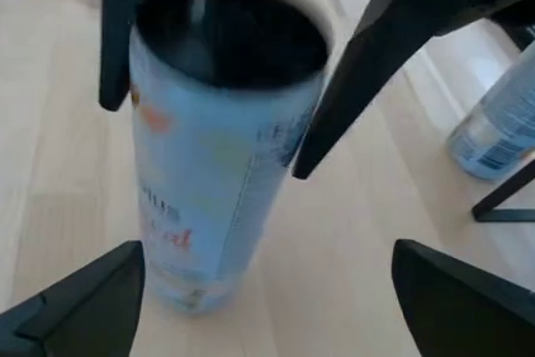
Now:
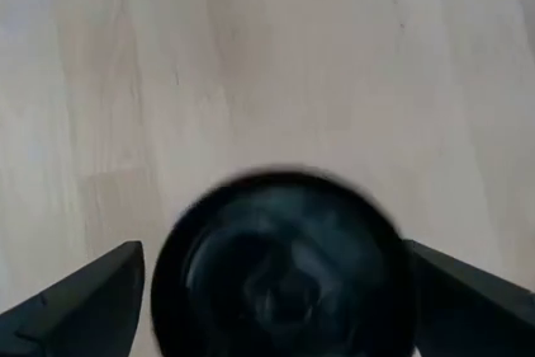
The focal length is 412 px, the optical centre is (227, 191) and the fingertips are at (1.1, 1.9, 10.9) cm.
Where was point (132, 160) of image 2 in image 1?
[86, 189]
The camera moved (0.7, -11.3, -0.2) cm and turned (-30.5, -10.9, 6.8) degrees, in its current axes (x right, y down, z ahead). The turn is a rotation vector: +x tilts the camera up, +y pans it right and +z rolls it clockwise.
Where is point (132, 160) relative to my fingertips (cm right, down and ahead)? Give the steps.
Same point in image 1: (86, 189)
Lens distortion: small
Corrected for the turn = (86, 189) rotated by (30.5, 10.9, -6.8) degrees = (143, -33)
Shift in y = -33 − 160 = -193 px
Pixels from centre = -33 − 191 = -224 px
Depth = (focal length × move down − pixels from centre × move ahead) ÷ shift = (412 × (-11.3) − (-224) × (-0.2)) ÷ (-193) = (-4655.6 − 44.8) ÷ (-193) = -4700.4 ÷ (-193) = 24.4 cm
Right of the camera = (x − centre x) × depth ÷ focal length = (132 − 227) × 24.4 ÷ 412 = -5.6 cm
Down from the camera = (y − centre y) × depth ÷ focal length = (160 − 191) × 24.4 ÷ 412 = -1.8 cm
From the fingertips = (right, down, depth) − fingertips = (-5.6, -1.8, 24.4) − (1.1, 1.9, 10.9) = (-6.7, -3.7, 13.5) cm
Would closing now pinch that exact spot? no
